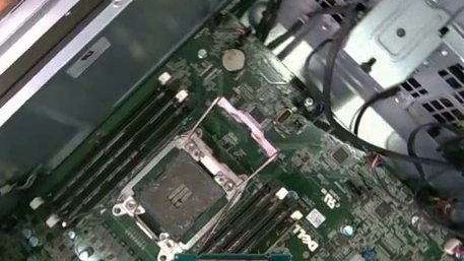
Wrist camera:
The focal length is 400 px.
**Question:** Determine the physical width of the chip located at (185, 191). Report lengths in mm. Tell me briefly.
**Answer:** I'd put it at 60 mm.

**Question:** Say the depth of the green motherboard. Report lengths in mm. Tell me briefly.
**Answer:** It's 338 mm away.

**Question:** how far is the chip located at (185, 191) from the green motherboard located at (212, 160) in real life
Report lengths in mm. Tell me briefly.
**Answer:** roughly 35 mm

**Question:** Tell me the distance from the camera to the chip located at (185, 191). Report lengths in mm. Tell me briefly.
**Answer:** Its depth is about 340 mm.

